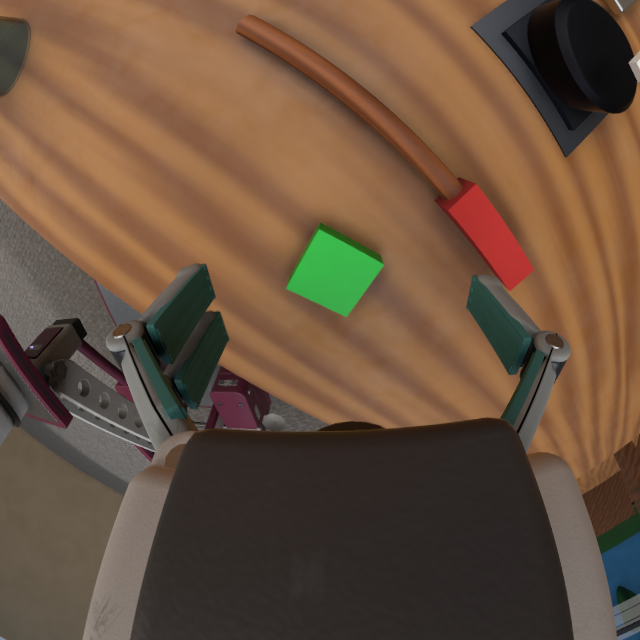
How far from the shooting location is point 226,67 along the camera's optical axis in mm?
114

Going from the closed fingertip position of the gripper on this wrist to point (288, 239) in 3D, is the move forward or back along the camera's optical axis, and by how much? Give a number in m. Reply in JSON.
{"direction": "forward", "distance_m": 0.045}

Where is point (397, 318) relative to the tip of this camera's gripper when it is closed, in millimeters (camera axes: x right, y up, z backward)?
(46, -10, -77)

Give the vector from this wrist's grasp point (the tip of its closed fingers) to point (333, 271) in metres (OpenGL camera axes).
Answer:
(-0.003, 0.018, -0.042)

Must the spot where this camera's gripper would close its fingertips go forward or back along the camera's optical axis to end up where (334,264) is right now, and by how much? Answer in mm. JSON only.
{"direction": "forward", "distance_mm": 39}

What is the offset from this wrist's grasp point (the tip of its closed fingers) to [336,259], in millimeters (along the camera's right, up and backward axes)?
(-1, 25, -37)

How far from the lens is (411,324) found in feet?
0.694

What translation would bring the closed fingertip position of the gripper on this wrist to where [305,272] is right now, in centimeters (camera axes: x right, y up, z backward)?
(-1.9, 1.8, -4.3)

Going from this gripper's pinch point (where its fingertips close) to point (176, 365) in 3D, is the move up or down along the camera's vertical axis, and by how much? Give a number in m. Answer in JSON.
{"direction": "down", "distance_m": 0.029}

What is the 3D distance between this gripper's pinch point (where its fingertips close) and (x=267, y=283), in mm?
81

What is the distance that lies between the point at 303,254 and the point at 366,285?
0.141ft

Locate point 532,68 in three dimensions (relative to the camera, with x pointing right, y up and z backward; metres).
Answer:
(0.125, 0.148, -0.093)

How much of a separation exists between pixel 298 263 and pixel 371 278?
0.150 ft

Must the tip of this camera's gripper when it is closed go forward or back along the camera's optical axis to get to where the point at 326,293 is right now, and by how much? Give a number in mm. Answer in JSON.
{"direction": "forward", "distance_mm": 51}

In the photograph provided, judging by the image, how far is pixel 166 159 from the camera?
0.146 m

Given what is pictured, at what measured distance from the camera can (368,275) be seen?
0.174 metres

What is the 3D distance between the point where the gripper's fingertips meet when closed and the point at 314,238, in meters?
0.049

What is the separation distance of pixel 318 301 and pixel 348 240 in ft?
0.142

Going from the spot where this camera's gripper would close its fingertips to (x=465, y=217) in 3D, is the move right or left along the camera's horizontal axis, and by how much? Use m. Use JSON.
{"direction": "right", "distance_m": 0.067}

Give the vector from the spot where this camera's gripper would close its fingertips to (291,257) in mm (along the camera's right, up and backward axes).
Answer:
(-29, 29, -53)
